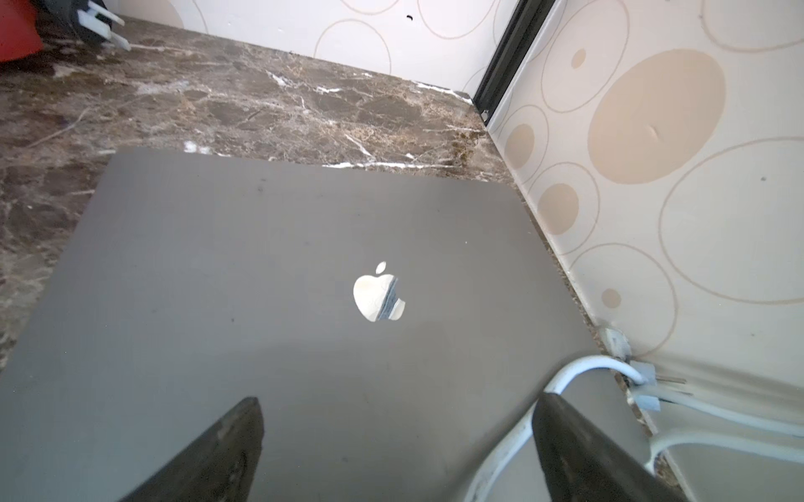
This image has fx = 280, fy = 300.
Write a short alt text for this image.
Closed grey laptop on a brown marbled surface next to a circle-patterned wall, seen from above a gripper.
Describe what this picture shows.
A closed dark grey laptop with a shiny apple logo lies on a brown marble-patterned surface beside a wall with circle designs, with white cables at the lower right and two dark gripper fingers at the bottom edge.
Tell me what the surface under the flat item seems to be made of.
It looks like brown marble or a marble-effect material with white veins.
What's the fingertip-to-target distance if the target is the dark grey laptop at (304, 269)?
10.1 centimeters.
